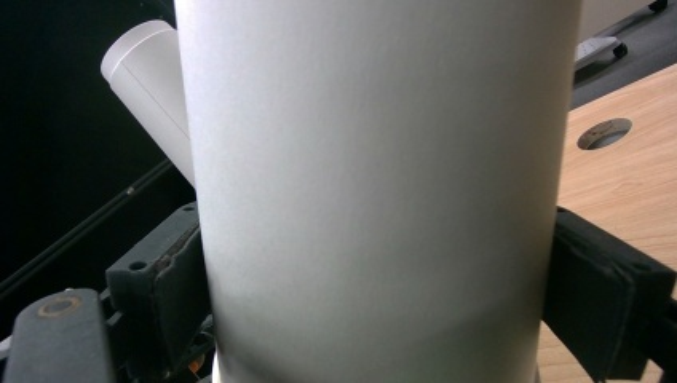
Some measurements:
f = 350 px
**Which is closer to the camera if you compare the spot at (x=674, y=155) and the single cup seen at (x=384, y=184)?**
The single cup seen at (x=384, y=184).

**Report the depth value at the spot at (x=366, y=32).**
4.7 cm.

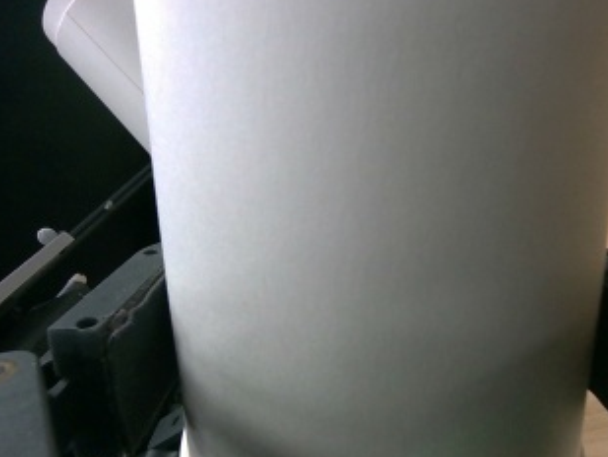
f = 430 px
**Report the depth value at the cup wall seen at (x=382, y=239).**
5.5 cm.

